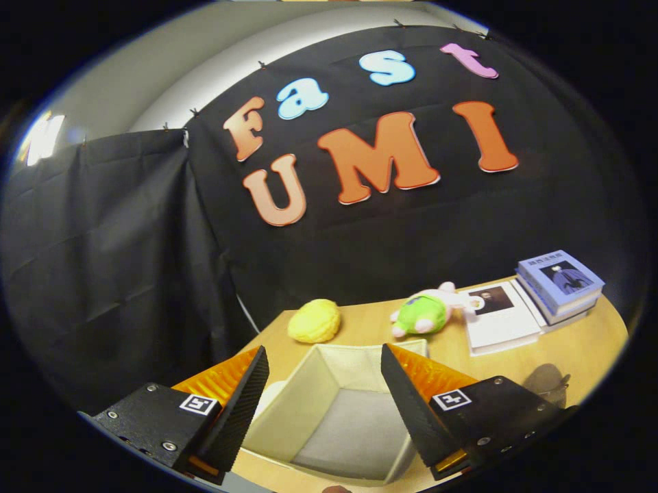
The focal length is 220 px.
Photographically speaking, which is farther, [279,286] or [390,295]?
[279,286]

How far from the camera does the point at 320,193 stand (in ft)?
2.566

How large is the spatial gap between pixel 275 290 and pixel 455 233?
31.51 inches

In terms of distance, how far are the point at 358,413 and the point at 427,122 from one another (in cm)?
89.3

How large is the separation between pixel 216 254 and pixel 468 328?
3.508 feet

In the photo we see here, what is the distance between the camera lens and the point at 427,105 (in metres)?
0.549

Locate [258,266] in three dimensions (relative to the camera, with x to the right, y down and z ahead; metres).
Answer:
(-0.326, 0.105, 0.993)

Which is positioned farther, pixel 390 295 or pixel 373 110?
pixel 390 295

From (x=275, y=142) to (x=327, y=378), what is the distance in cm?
90.0

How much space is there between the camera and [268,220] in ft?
2.952

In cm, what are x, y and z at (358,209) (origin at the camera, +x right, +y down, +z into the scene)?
(9.9, -14.3, 75.0)

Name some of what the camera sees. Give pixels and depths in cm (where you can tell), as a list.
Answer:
- yellow plush [314, 320]: 57.8 cm
- wooden table [578, 353]
- green-and-pink plush toy [427, 313]: 41.5 cm
- white booklet [500, 318]: 36.2 cm
- cream storage box [290, 418]: 23.2 cm

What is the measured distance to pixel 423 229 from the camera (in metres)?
0.687

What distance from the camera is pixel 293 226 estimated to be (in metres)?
0.864

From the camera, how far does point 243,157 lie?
2.862ft

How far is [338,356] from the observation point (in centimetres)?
32.2

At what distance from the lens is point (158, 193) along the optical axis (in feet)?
2.745

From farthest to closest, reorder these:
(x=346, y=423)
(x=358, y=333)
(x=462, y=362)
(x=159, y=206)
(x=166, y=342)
1. (x=159, y=206)
2. (x=166, y=342)
3. (x=358, y=333)
4. (x=462, y=362)
5. (x=346, y=423)
